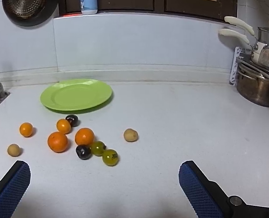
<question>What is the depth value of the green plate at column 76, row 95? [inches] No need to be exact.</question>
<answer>21 in.</answer>
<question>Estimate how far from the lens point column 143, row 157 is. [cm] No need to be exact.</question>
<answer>34 cm.</answer>
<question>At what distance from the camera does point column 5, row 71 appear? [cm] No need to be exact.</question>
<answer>59 cm.</answer>
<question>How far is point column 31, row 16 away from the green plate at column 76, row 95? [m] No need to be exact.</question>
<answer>0.32 m.</answer>
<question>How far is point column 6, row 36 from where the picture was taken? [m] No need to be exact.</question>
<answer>0.52 m.</answer>
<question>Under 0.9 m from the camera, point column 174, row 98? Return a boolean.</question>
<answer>True</answer>
